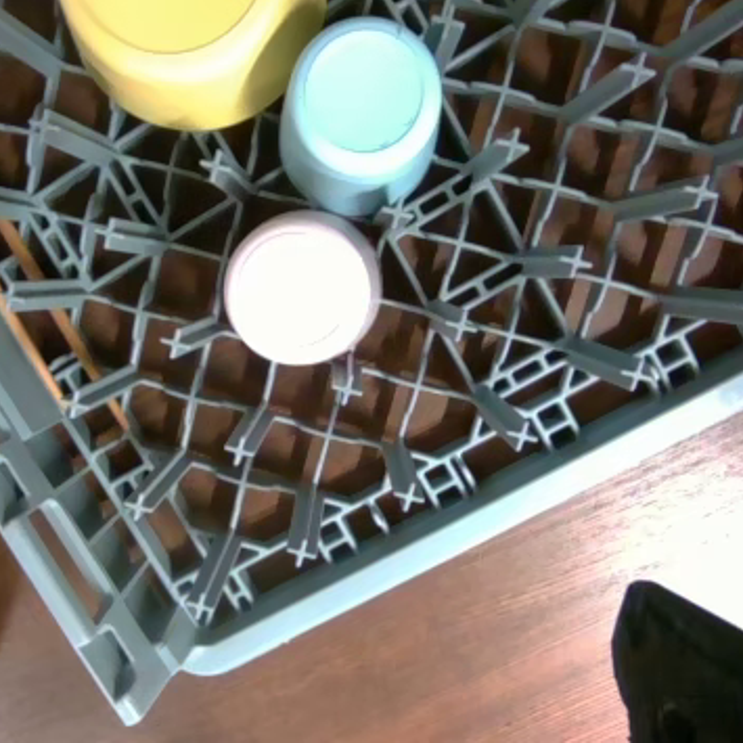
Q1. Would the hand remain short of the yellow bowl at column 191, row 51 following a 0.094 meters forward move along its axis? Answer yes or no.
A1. Yes

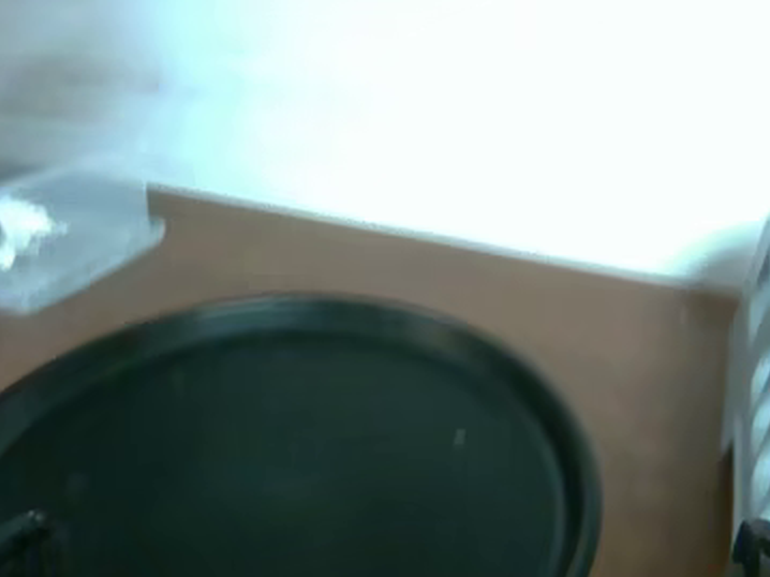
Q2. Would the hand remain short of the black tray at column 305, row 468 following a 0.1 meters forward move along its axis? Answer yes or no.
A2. Yes

